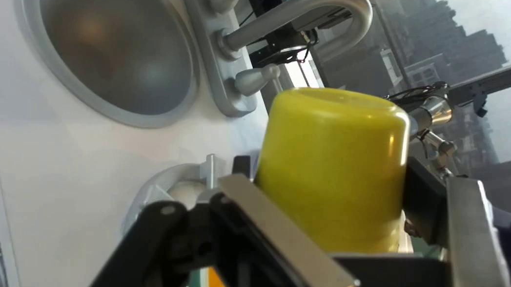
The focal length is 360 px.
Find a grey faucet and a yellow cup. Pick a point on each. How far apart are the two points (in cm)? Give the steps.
Grey faucet: at (296, 10), depth ≈ 34.9 cm
Yellow cup: at (335, 165), depth ≈ 12.0 cm
Offset across the image ≈ 12.5 cm
Depth offset = 34.9 − 12.0 = 22.9 cm
Total distance = √(offset across the image² + depth offset²) = √(12.5² + 22.9²) = 26.1 cm
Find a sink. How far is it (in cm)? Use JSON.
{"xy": [116, 39], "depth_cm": 30.9}
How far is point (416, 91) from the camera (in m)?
1.762
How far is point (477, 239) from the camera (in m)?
0.093
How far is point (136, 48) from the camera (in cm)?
32.4
